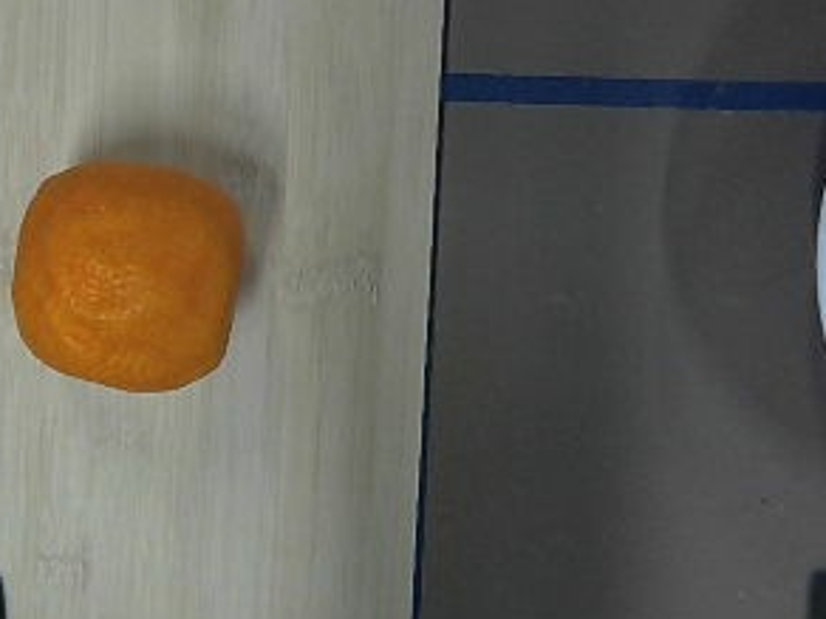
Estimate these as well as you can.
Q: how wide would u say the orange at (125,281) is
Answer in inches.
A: roughly 2.6 in
